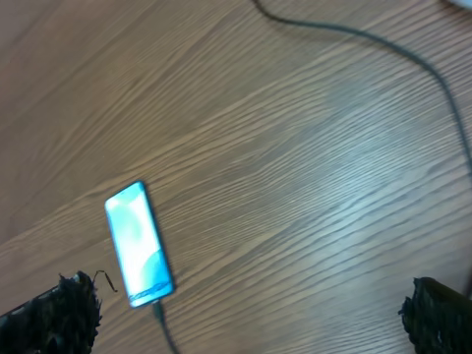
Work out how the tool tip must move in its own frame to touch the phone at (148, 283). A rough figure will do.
left: 6 inches, then down: 9 inches, then forward: 10 inches
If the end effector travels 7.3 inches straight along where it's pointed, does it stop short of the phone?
yes
